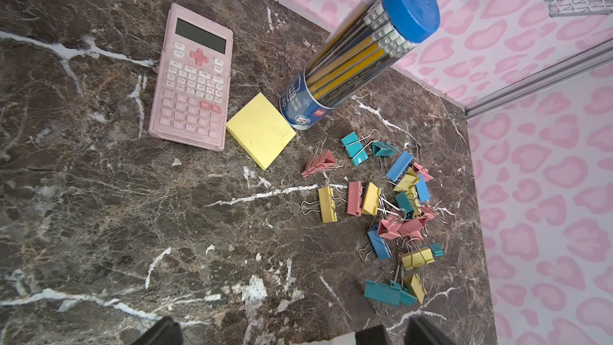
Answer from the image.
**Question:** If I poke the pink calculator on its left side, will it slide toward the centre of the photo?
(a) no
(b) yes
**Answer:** (b) yes

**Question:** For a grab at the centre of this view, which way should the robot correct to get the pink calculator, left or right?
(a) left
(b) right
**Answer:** (a) left

